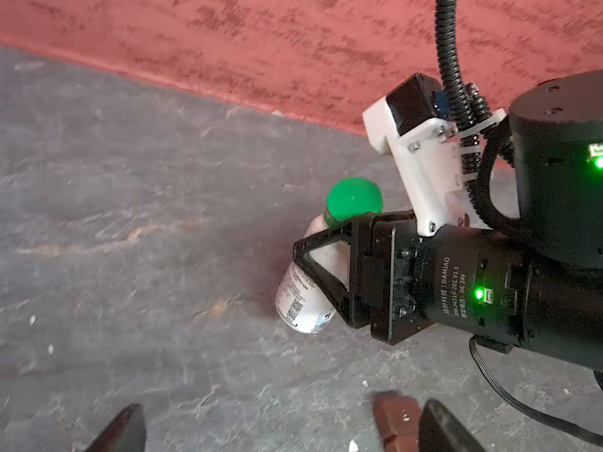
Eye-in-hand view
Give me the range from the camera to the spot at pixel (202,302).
37.9 centimetres
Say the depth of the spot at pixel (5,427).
26.2 centimetres
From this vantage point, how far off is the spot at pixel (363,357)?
41.8 centimetres
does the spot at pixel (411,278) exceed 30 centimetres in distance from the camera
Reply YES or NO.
NO
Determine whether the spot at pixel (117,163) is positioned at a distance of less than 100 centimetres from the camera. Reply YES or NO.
YES
